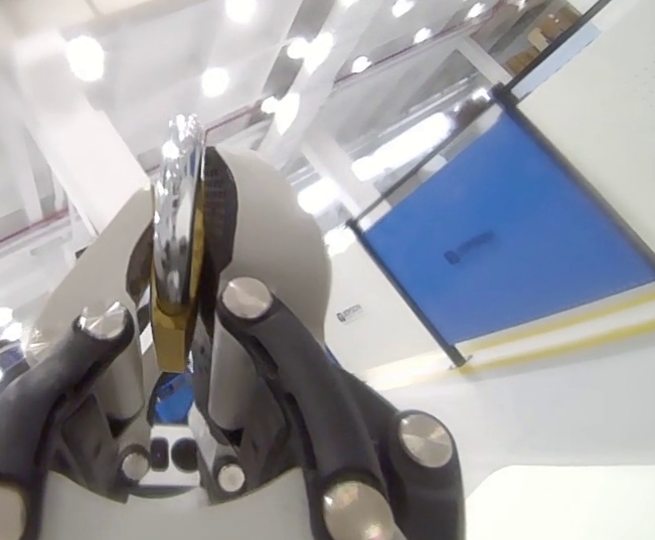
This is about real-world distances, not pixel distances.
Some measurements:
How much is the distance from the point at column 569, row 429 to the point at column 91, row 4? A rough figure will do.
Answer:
3.6 meters
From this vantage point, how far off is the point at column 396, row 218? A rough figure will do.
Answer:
3.3 meters
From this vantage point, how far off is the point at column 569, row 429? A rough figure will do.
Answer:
2.1 meters
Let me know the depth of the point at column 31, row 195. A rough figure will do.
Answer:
4.6 meters
